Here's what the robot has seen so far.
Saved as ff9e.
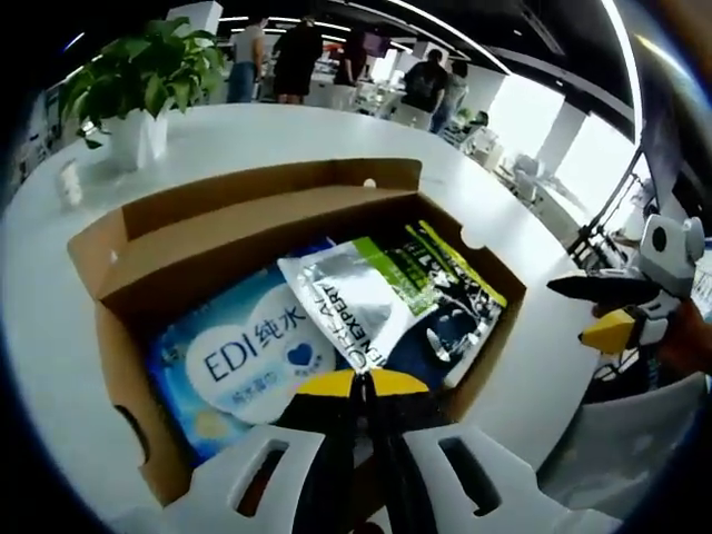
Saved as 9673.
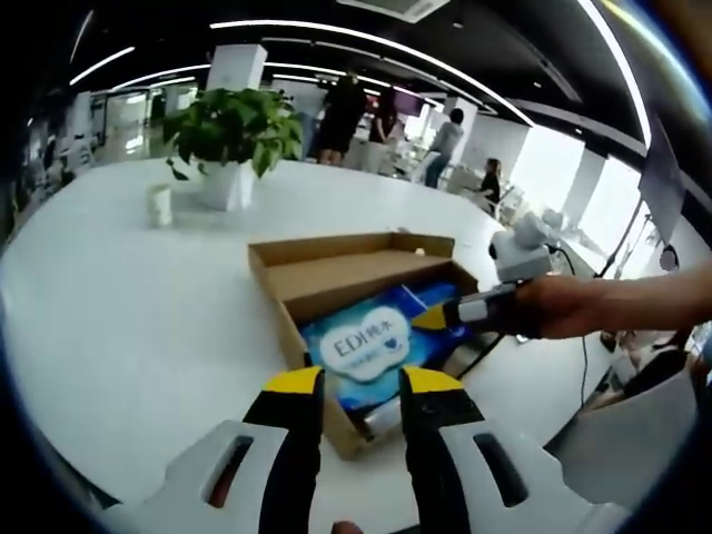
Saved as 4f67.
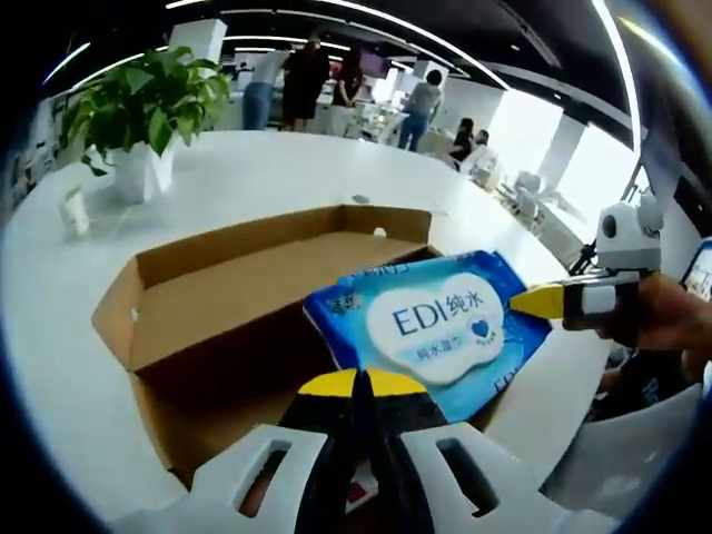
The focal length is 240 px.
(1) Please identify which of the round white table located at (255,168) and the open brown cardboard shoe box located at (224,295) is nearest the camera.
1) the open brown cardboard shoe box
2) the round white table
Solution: 1
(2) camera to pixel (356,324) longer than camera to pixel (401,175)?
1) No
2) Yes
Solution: 1
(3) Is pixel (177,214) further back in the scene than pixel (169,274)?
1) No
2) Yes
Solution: 2
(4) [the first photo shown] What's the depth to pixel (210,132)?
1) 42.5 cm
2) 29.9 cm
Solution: 1
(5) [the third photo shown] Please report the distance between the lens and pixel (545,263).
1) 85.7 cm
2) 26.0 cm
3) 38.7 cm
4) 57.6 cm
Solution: 4
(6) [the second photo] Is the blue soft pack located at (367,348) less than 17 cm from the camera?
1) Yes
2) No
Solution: 2
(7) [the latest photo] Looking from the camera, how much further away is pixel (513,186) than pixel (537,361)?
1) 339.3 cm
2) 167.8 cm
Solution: 1
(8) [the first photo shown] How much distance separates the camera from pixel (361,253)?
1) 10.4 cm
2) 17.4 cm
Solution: 2
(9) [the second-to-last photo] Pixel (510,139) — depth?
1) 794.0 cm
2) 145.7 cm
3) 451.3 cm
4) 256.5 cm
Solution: 3
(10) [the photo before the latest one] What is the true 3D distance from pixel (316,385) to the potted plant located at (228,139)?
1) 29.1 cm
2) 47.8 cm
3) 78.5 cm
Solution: 2
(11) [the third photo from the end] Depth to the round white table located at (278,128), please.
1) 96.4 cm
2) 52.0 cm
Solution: 2
